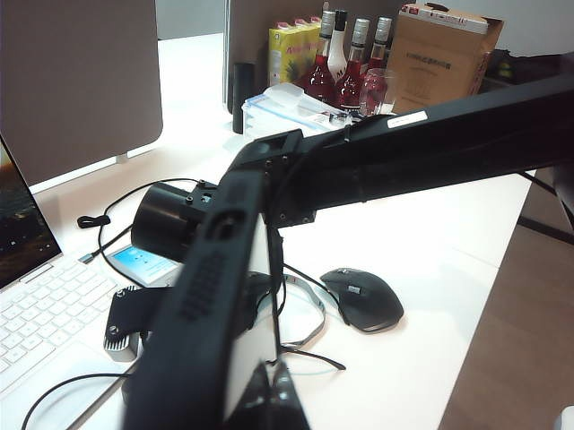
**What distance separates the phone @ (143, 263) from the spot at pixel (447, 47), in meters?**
My estimate is 0.972 m.

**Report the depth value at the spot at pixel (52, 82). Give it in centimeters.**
Looks like 62.8 cm.

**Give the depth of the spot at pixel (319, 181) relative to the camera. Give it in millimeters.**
I'd say 287 mm.

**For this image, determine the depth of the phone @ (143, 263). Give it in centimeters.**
It's roughly 58.5 cm from the lens.

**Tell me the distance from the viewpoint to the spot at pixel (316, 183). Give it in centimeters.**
Close to 28.8 cm.

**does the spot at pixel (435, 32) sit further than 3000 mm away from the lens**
nope

